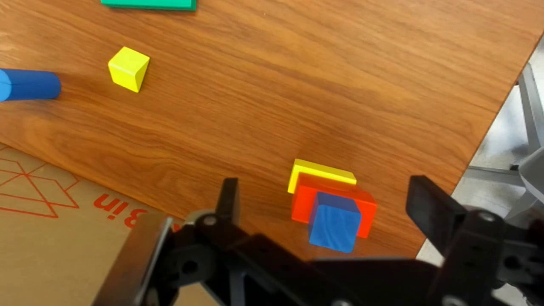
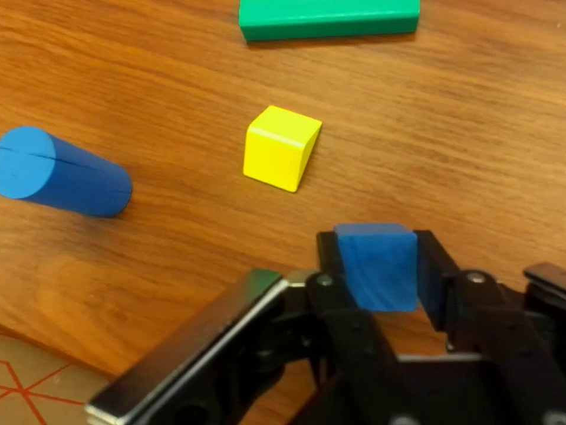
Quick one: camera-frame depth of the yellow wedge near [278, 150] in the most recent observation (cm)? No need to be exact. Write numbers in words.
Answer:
Twenty centimetres
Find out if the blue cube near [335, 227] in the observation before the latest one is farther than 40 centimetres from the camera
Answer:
No
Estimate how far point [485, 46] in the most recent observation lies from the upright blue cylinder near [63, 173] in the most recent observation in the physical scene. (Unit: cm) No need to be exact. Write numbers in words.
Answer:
Twenty centimetres
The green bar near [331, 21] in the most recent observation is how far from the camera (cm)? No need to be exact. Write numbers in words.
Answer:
Twenty-one centimetres
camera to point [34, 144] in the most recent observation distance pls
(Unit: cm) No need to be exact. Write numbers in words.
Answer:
Eighteen centimetres
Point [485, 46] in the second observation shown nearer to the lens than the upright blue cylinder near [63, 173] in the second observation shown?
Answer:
No
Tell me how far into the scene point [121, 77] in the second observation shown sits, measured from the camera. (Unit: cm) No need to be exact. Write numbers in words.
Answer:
Twenty-five centimetres
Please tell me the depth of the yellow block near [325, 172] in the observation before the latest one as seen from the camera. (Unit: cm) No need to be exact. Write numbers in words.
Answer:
Twenty-nine centimetres
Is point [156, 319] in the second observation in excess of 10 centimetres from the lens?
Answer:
Yes
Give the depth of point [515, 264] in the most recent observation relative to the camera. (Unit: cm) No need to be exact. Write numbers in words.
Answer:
Nineteen centimetres
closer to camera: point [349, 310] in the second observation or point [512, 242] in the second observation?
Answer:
Point [349, 310] in the second observation
